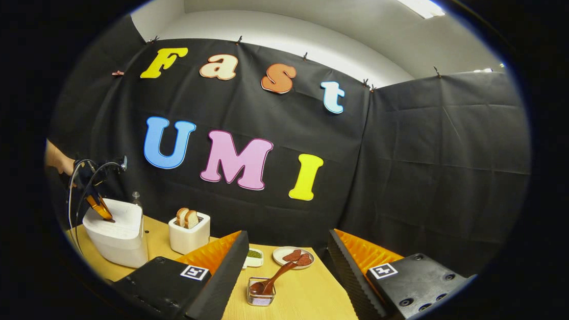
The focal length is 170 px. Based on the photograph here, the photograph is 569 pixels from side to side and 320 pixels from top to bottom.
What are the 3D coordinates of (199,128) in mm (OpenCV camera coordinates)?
(-465, -191, 789)

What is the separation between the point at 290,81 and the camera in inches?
36.92

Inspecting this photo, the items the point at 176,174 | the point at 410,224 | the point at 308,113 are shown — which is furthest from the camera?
the point at 308,113

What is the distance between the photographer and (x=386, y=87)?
96.5cm

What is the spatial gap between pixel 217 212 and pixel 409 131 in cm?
123.6

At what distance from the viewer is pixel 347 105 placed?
1.05 m

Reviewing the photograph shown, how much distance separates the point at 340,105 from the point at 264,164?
690 mm

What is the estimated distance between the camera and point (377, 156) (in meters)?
0.94

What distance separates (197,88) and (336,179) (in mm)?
1085

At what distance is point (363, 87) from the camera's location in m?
1.10

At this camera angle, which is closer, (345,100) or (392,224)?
(392,224)

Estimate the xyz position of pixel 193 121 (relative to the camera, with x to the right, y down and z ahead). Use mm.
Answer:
(-503, -238, 780)

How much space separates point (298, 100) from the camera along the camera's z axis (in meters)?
0.95

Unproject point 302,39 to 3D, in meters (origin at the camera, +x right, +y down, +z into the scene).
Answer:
(0.156, -1.227, 1.075)

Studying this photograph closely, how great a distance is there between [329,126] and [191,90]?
90.8 cm

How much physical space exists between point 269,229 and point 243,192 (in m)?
0.31

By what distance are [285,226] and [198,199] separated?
54.2 cm

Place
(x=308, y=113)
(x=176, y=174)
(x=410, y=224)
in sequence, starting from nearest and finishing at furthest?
(x=410, y=224) → (x=176, y=174) → (x=308, y=113)

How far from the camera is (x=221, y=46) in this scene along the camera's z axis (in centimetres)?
80.2

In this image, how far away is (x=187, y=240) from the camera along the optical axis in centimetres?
46.5

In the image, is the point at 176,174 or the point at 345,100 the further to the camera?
the point at 345,100

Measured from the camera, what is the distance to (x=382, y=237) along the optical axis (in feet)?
2.30
